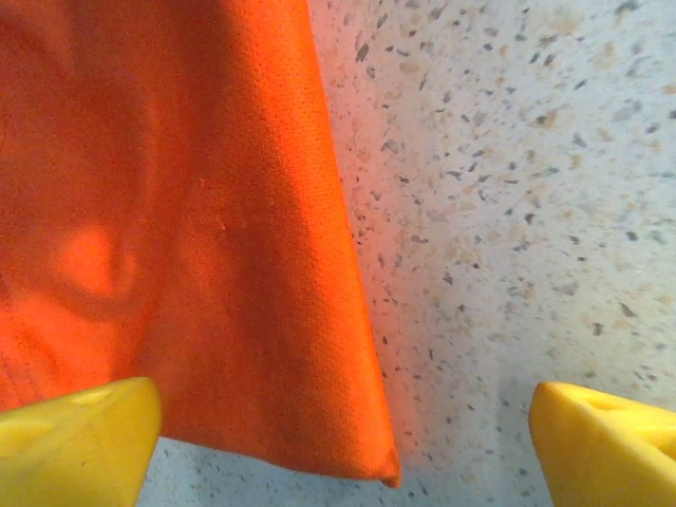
From where the camera sits, does the spot at pixel (574, 474) lie nearer than the orange t-shirt near (211, 264)? (yes/no)
yes
Which one is closer up, the spot at pixel (551, 365) or the spot at pixel (186, 483)?
spot at pixel (551, 365)
Relative to the camera, is the spot at pixel (331, 105) nearer than the spot at pixel (587, 477)? (yes/no)
no
